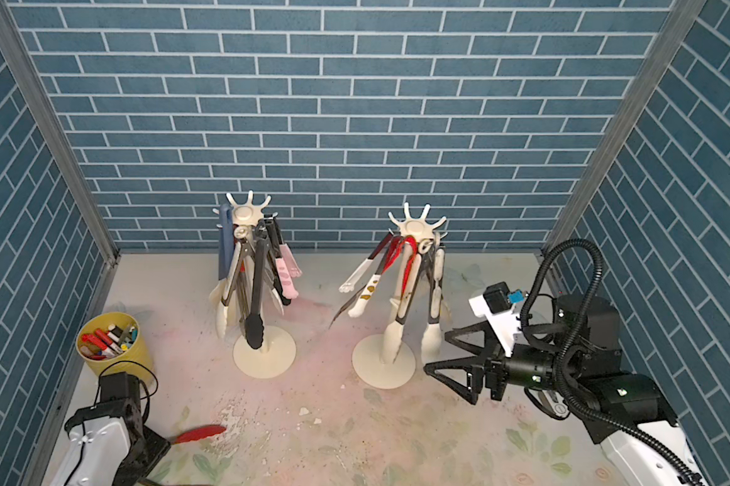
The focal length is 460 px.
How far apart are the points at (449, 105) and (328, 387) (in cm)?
64.2
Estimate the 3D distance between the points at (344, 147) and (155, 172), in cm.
43.3
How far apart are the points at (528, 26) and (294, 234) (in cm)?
67.9
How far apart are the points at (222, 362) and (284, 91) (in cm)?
58.3
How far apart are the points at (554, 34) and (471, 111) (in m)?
0.19
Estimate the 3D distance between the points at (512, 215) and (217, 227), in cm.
81.5
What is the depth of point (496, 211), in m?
1.19
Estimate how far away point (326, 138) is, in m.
1.01
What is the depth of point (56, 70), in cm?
89.2
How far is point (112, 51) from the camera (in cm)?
87.3
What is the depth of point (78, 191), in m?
1.09
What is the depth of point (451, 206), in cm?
116.6
